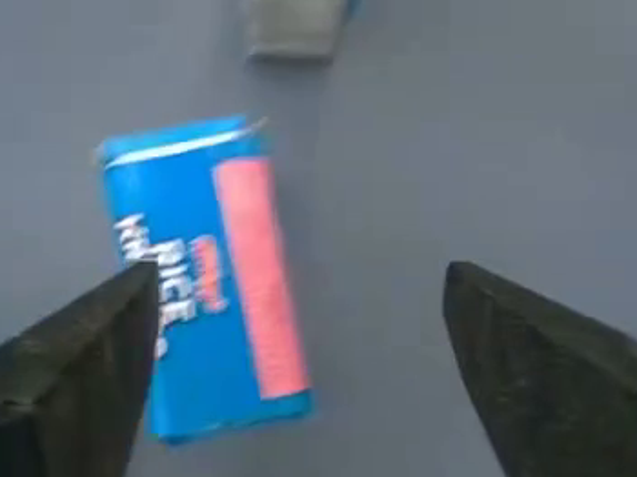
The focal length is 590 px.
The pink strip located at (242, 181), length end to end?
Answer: I'd put the pink strip located at (242, 181) at 2.2 in.
